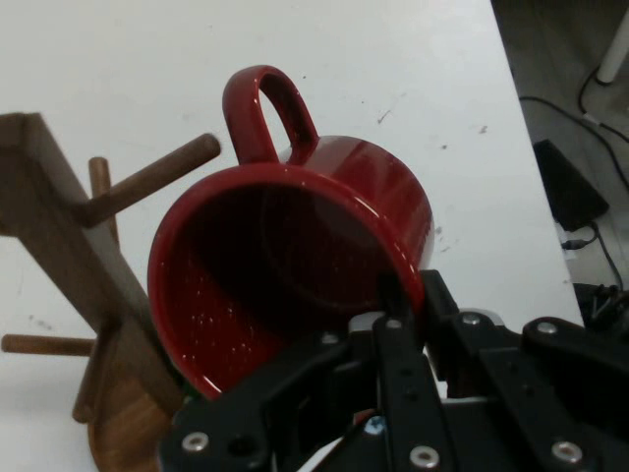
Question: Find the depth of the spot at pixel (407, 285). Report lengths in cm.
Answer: Roughly 17.1 cm

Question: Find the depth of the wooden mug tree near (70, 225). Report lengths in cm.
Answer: Roughly 22.4 cm

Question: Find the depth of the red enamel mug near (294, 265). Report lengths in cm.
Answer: Roughly 26.1 cm

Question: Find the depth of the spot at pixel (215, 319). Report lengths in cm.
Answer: Roughly 22.7 cm

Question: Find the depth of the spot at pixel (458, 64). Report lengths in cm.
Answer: Roughly 66.0 cm

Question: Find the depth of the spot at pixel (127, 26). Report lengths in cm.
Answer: Roughly 68.2 cm

